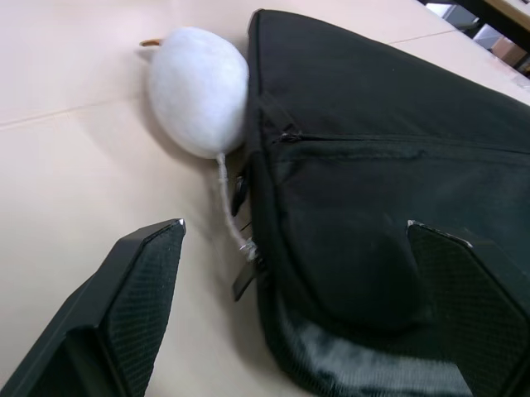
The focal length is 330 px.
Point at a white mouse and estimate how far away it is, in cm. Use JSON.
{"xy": [197, 88], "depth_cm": 17.2}
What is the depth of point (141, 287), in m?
0.070
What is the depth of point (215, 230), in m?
0.152
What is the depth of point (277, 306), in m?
0.119
